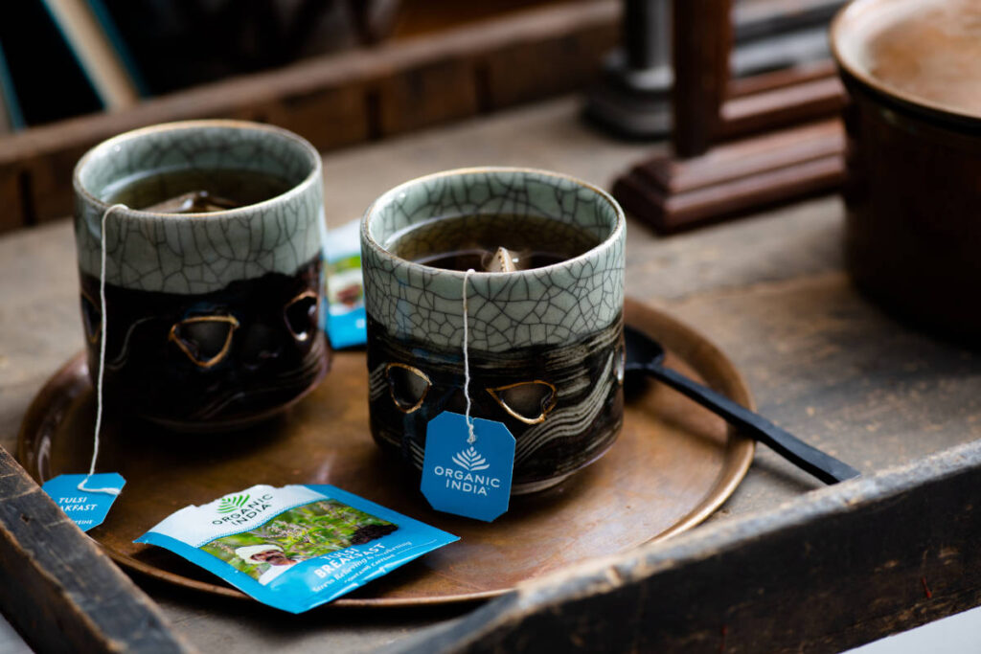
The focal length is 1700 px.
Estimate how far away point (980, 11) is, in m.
0.669
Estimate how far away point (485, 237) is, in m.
0.563
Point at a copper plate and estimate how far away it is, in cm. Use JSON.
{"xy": [341, 454], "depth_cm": 57.6}
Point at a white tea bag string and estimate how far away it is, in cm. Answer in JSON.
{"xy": [101, 353], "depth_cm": 56.0}
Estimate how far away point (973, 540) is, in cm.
50.3
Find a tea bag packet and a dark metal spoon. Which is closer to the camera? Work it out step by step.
Tea bag packet: pixel (296, 543), depth ≈ 51.7 cm
Dark metal spoon: pixel (733, 411), depth ≈ 57.7 cm
Comparison: 51.7 < 57.7
Answer: tea bag packet
